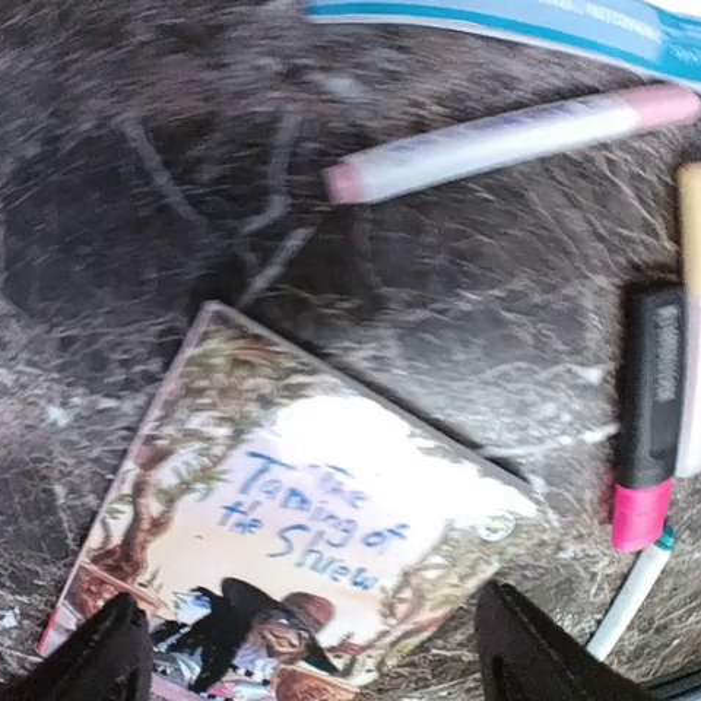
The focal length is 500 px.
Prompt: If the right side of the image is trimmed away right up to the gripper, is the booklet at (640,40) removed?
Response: Yes.

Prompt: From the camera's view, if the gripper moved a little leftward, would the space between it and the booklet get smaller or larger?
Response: Larger.

